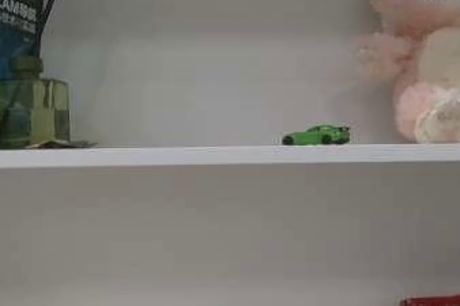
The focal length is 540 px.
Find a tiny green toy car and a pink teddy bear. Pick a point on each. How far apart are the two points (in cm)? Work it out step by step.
Tiny green toy car: pixel (323, 135), depth: about 61.4 cm
Pink teddy bear: pixel (444, 57), depth: about 67.4 cm
Gap in the image plane: about 19.2 cm
Depth gap = 67.4 - 61.4 = 6.0 cm
Straight-line distance = sqrt(gap in the image plane^2 + depth gap^2) = sqrt(19.2^2 + 6.0^2) = 20.1 cm
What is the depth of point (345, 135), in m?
0.617
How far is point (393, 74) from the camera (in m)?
0.690
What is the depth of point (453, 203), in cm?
81.2
